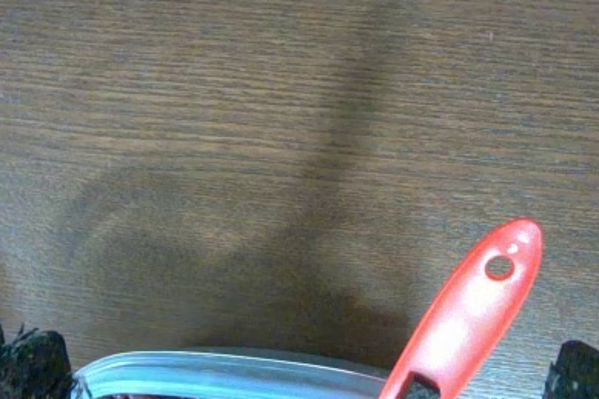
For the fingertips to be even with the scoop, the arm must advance 1.3 inches.
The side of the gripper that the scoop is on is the right.
